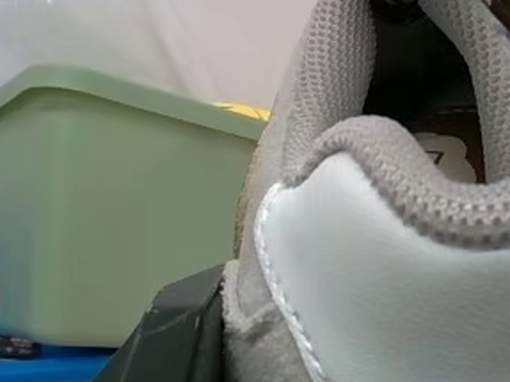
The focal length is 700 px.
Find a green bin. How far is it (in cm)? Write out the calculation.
Pixel: (112, 208)
Edge pixels: (65, 346), (131, 82)
Span in pixels = √((131 − 65)² + (346 − 82)²) = 272 px
Real span ≈ 15.6 cm
Distance = focal length × real span / span in pixels = 700 × 15.6 / 272 = 40.1 cm
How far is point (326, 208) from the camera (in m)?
0.070
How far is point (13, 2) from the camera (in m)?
0.510
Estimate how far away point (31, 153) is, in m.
0.395
